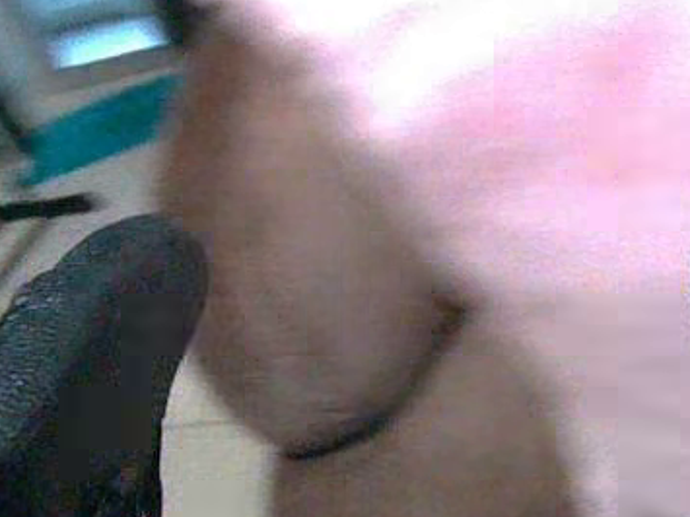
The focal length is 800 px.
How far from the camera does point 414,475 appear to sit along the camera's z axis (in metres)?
0.596

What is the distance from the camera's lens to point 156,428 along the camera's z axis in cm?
9.0

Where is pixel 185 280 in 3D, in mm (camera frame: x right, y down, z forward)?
(-19, 3, 99)

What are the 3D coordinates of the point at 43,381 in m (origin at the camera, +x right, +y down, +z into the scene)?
(-0.024, 0.010, 0.066)

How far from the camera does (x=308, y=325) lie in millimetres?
576

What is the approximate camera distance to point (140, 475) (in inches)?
3.20

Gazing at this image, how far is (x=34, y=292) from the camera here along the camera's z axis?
7.8 cm

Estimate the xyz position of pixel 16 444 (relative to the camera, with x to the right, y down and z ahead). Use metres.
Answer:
(-0.025, 0.014, 0.063)

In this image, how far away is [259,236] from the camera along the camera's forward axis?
1.832 feet

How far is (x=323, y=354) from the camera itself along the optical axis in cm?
58.7

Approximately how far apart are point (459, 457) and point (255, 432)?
0.156 meters

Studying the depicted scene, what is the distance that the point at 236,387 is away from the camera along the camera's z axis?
58.6cm

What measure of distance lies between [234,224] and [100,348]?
489mm

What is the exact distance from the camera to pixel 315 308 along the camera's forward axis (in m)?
0.578
